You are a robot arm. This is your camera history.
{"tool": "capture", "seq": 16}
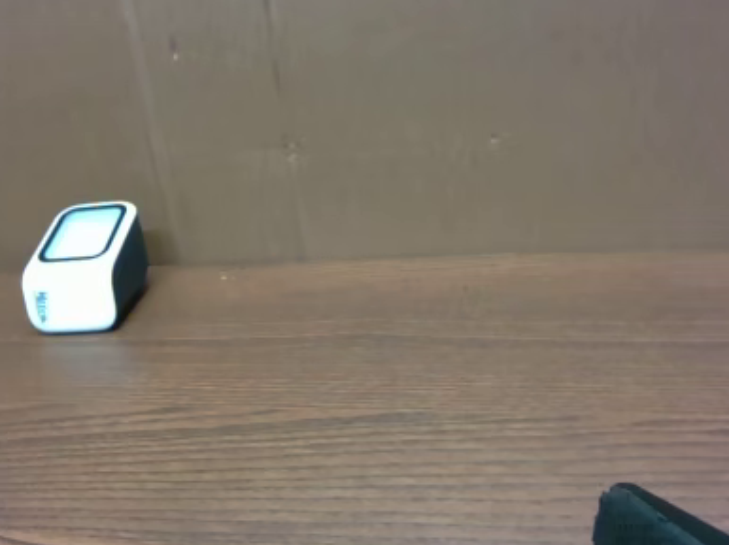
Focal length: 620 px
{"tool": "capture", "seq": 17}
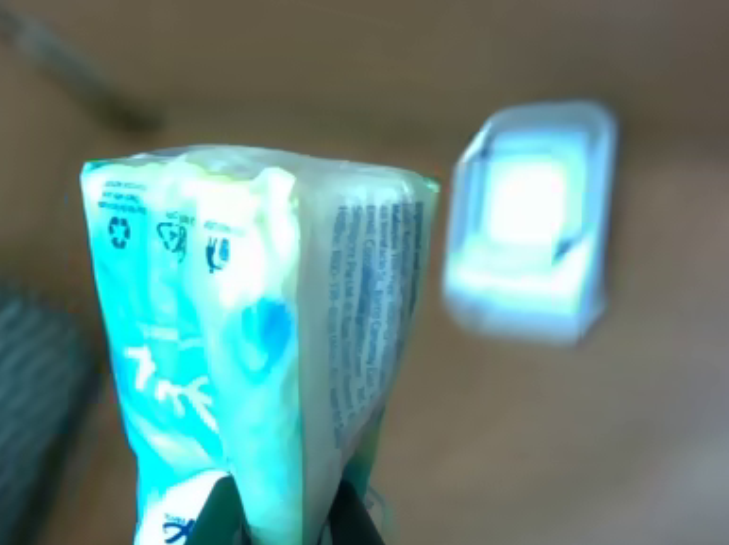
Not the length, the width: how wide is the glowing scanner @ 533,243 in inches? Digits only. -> 3.8
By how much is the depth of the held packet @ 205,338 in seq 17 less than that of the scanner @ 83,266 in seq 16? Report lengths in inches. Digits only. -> 18.8
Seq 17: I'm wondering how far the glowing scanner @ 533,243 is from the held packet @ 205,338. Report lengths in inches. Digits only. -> 13.8
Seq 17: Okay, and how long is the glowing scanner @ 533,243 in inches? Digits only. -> 6.3
